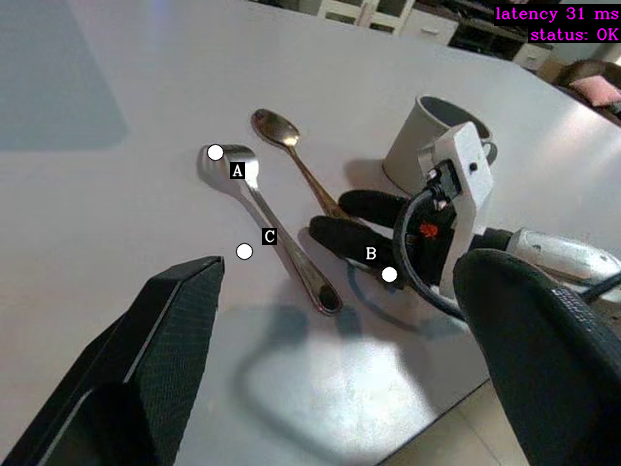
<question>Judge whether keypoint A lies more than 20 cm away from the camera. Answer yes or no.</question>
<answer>Yes.</answer>
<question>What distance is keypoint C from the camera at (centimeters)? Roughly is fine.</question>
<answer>About 27 cm from the camera.</answer>
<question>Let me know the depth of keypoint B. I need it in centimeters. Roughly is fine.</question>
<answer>Roughly 28 cm.</answer>
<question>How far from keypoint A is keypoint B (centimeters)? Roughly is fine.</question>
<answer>Just about 18 cm.</answer>
